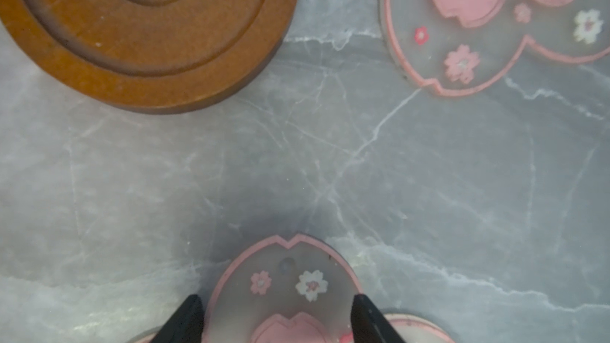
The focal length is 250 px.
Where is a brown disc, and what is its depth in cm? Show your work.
Pixel: (156, 30)
Endpoints: (9, 31), (285, 31)
Apparent size = 285 - 9 = 276 px
Real size: about 9.3 cm
Depth = focal length * real size / apparent size = 250 * 9.3 / 276 = 8.4 cm
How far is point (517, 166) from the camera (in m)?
0.111
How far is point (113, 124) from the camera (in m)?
0.097
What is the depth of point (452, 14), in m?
0.107
